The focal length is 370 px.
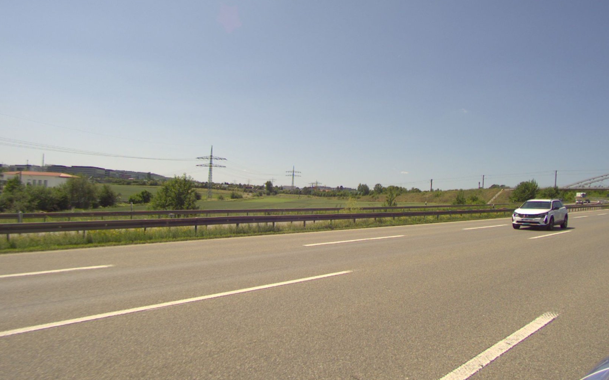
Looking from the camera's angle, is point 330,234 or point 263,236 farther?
point 330,234

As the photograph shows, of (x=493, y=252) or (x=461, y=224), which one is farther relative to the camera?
(x=461, y=224)

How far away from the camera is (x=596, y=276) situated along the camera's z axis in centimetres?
757

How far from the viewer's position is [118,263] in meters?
8.41

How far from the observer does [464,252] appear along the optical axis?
10598mm

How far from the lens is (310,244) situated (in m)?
12.3

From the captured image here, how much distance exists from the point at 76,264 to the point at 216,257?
10.5 ft

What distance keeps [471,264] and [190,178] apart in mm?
29474

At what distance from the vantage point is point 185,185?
35906 mm

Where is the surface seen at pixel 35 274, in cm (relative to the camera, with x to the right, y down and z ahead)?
(-536, 161, 719)

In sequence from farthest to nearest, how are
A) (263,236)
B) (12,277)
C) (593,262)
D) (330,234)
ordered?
(330,234) → (263,236) → (593,262) → (12,277)

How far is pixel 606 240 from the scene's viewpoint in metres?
14.3

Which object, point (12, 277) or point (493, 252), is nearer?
point (12, 277)

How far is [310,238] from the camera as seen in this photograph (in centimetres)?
1403

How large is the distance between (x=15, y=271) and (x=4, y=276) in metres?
0.62

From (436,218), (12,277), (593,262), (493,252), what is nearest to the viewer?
(12,277)

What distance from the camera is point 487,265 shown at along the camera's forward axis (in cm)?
859

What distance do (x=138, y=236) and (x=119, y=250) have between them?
2560 millimetres

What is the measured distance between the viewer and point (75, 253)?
1002 cm

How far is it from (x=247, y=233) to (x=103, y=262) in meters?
7.21

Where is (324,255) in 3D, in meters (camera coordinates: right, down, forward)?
(0.53, 1.68, 9.84)

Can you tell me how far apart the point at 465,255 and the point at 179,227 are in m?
10.6

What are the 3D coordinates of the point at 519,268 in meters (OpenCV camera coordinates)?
(4.73, 1.66, 8.31)
